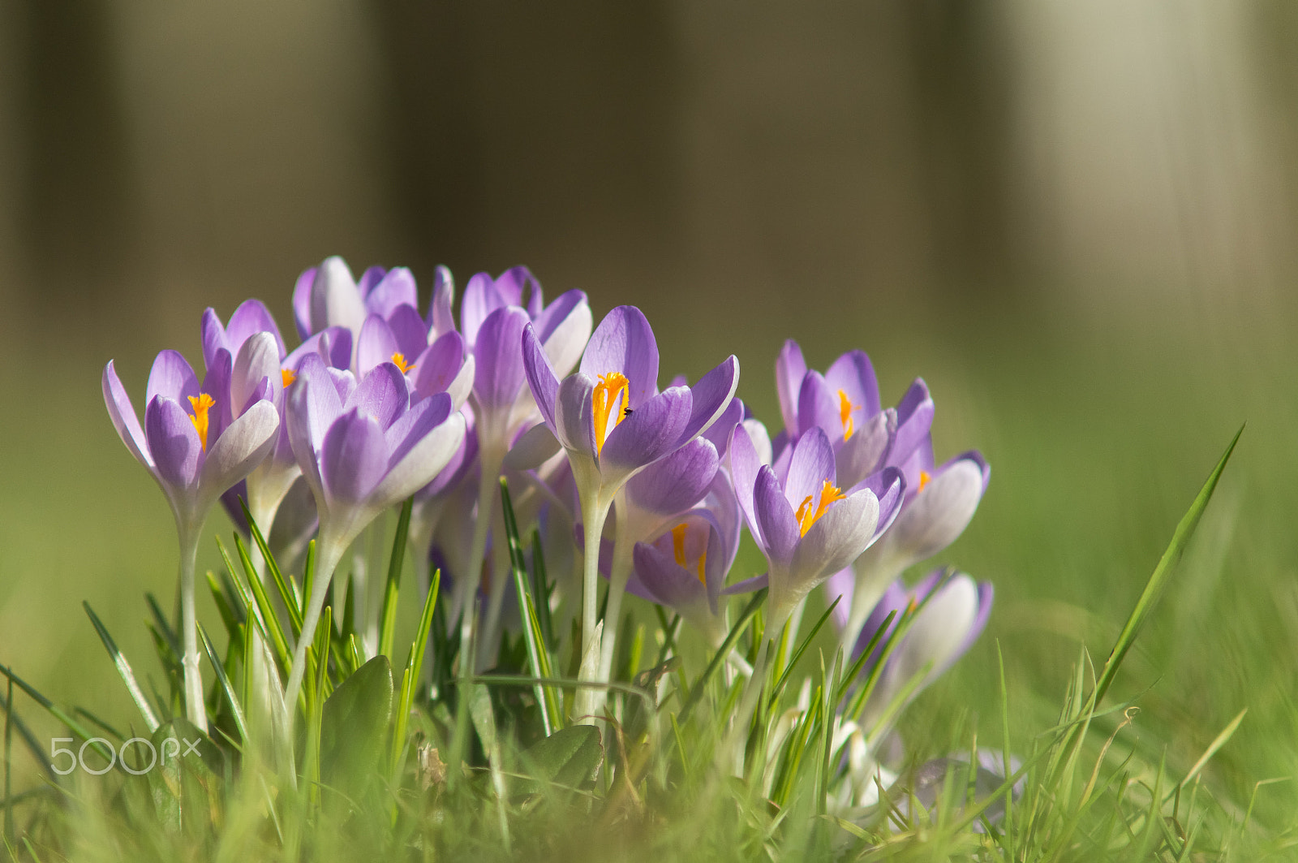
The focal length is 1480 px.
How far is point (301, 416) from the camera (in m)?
0.34
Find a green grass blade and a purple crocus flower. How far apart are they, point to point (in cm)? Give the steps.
Green grass blade: pixel (1162, 573), depth ≈ 38.0 cm
Purple crocus flower: pixel (620, 419), depth ≈ 36.6 cm
Offset across the image ≈ 14.4 cm
Depth offset = 38.0 - 36.6 = 1.4 cm
Total distance = √(offset across the image² + depth offset²) = √(14.4² + 1.4²) = 14.5 cm
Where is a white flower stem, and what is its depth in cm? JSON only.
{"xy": [191, 629], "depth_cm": 36.9}
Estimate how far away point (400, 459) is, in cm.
34.9
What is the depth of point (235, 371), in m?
0.37
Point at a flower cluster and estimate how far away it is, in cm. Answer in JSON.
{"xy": [557, 465], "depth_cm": 40.9}
